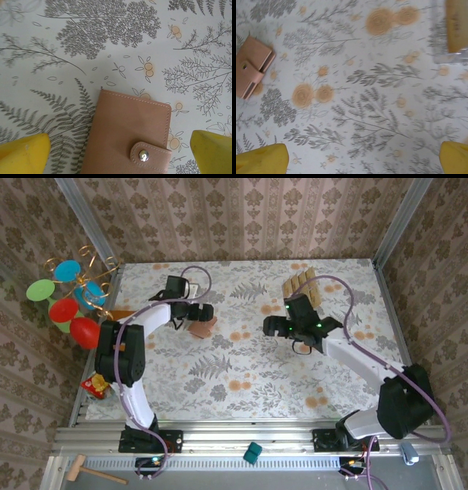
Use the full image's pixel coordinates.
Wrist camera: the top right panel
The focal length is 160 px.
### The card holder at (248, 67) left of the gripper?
yes

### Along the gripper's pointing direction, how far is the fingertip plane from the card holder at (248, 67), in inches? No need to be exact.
8

